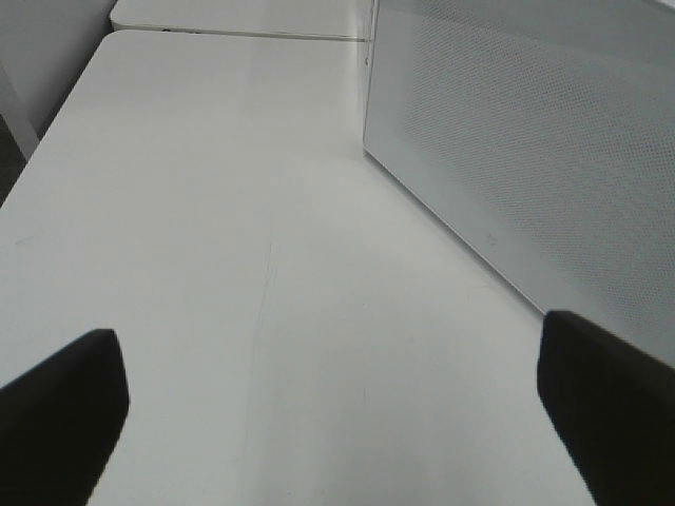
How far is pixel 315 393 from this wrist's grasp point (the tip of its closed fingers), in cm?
29.9

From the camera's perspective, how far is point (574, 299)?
40.1 cm

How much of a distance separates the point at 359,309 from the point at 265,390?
0.347ft

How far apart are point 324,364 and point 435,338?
96mm

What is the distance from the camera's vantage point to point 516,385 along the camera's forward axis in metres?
0.412

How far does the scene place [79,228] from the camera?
511mm

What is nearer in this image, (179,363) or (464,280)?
(179,363)

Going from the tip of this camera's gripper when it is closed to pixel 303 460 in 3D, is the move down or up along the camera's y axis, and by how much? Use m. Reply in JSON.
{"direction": "down", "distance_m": 0.131}

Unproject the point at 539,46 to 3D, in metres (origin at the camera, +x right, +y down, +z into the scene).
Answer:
(0.130, -0.117, 0.335)

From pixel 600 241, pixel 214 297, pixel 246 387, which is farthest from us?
pixel 214 297

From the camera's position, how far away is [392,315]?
1.482ft

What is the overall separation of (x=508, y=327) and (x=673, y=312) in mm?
138

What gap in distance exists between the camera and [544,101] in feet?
1.142

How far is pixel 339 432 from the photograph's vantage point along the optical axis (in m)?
0.384

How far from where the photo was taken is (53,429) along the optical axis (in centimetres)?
9.2

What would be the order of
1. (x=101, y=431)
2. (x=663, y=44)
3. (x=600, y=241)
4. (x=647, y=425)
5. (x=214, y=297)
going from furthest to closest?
(x=214, y=297)
(x=600, y=241)
(x=663, y=44)
(x=101, y=431)
(x=647, y=425)

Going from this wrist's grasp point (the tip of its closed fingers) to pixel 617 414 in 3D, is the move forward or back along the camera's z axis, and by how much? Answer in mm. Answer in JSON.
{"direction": "back", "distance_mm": 27}

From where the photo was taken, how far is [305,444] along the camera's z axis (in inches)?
14.90

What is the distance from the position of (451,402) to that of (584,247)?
0.151 meters

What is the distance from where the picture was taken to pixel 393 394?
40.4 centimetres

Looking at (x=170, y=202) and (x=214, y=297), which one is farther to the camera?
(x=170, y=202)

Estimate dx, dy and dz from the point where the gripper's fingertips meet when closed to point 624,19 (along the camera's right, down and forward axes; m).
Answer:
(0.155, -0.145, 0.161)

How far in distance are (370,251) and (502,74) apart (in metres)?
0.202

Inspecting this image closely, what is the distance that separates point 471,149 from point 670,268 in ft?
0.552

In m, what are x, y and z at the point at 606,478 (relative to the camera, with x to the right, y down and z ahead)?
(0.050, 0.046, 0.098)

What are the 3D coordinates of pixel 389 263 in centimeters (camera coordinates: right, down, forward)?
(5.1, 3.1, 49.0)

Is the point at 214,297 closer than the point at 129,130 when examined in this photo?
Yes
